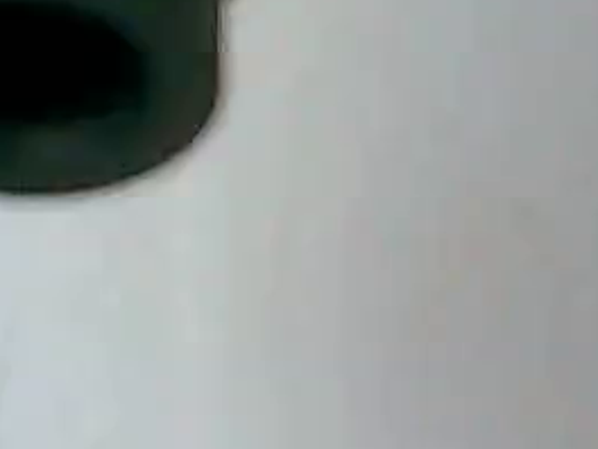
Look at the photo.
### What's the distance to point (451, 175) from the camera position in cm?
Around 25.0 cm.

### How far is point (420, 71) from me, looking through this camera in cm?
Around 25.4 cm.

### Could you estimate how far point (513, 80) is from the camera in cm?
Around 25.4 cm.

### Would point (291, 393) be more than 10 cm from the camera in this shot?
Yes.

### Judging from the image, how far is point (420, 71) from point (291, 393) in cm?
Around 8.4 cm.

